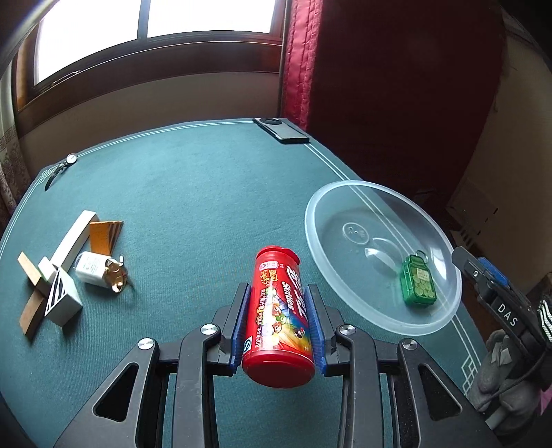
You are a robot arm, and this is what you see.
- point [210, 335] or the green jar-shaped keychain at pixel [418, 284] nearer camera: Point [210, 335].
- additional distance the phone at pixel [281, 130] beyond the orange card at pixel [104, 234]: 27.7 cm.
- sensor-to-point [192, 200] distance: 26.0 cm.
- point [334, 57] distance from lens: 36.7 cm.
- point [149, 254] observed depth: 19.7 cm.
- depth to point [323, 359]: 6.7 cm.
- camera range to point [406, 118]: 58.3 cm.
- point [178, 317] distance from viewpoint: 16.1 cm.
